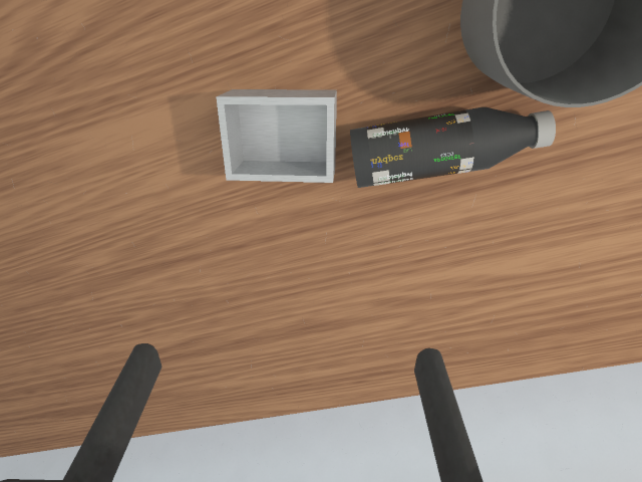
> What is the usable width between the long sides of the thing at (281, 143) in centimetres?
roughly 6 centimetres
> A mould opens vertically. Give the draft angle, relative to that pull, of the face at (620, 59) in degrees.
roughly 2°
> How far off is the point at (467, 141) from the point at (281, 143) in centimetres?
roughly 17 centimetres
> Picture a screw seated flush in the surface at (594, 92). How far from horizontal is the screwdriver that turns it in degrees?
roughly 1°
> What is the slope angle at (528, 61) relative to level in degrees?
roughly 0°
